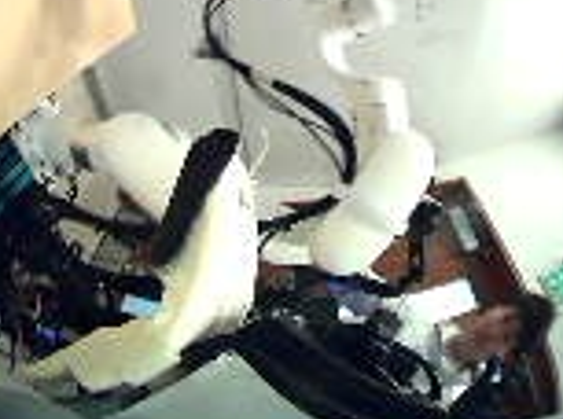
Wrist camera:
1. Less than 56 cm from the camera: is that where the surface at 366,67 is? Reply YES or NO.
NO.
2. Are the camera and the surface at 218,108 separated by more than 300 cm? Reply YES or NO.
NO.
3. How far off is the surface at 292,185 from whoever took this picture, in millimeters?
About 1827 mm.
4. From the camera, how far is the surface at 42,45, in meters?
About 0.358 m.
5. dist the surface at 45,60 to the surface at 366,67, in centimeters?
About 119.3 cm.
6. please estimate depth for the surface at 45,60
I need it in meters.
About 0.380 m.
